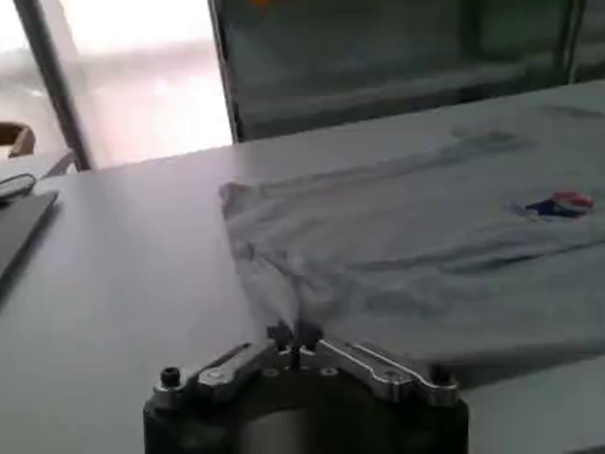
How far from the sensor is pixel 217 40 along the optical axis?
141.3 cm

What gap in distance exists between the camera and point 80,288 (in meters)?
0.346

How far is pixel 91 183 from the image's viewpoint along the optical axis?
1.965 feet

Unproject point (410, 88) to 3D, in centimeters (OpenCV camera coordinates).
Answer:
(32.5, -41.9, 126.4)

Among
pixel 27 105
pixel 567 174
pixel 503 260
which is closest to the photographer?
pixel 503 260

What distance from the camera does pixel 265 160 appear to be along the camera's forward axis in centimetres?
59.3

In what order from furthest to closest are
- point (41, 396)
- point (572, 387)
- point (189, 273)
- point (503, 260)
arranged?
point (189, 273) > point (503, 260) > point (41, 396) > point (572, 387)

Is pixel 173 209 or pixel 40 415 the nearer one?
pixel 40 415

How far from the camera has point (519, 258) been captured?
0.322 metres

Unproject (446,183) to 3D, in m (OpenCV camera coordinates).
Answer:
(0.156, -0.048, 0.458)

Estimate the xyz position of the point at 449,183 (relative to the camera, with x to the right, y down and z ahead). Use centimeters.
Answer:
(15.8, -4.7, 45.8)

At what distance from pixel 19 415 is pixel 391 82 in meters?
1.315

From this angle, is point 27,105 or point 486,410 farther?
point 27,105

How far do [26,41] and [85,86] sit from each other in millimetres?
267

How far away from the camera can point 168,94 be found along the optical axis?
1673 millimetres

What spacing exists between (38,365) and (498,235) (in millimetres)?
365

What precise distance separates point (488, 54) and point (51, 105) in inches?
67.88

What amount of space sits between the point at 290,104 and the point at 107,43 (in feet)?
2.933

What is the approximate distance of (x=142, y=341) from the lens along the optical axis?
278 mm

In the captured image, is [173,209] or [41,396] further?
[173,209]

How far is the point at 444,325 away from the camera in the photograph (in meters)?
0.266

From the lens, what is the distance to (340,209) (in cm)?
42.8

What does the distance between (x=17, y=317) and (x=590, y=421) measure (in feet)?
1.278
